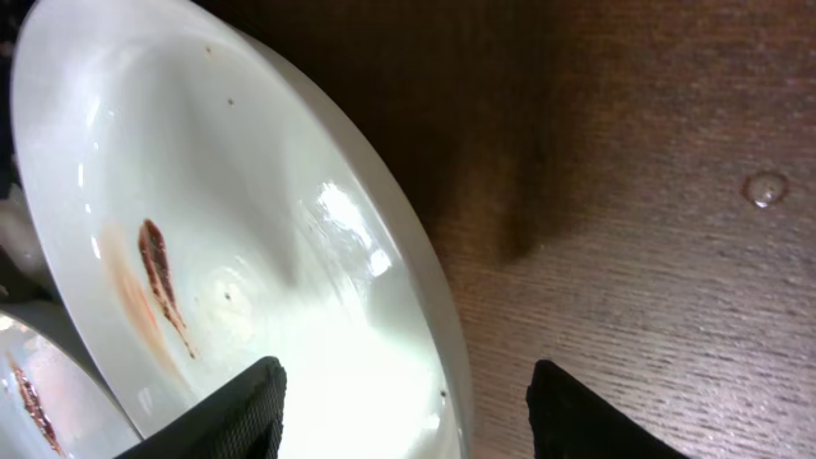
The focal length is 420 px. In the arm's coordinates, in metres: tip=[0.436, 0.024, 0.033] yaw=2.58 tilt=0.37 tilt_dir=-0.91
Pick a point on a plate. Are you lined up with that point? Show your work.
Plate: at (236, 246)
Going straight down, the gripper lands at: (450, 300)
Offset right in the image ~ -0.071 m
Offset up in the image ~ 0.013 m
Image right, in the arm's axes = (cos(yaw), sin(yaw)) = (cos(2.58), sin(2.58)) = (-0.846, 0.533)
Image up, in the arm's axes = (-sin(yaw), cos(yaw)) = (-0.533, -0.846)
Move = offset right * image right + offset up * image up = -0.071 * (-0.846, 0.533) + 0.013 * (-0.533, -0.846) = (0.053, -0.049) m
Goal = tip + move = (0.436, 0.024) + (0.053, -0.049) = (0.489, -0.025) m
Length of the move = sqrt(0.053**2 + (-0.049)**2) = 0.072 m
Lined up (within 0.02 m)? 0.072 >= 0.02, so no
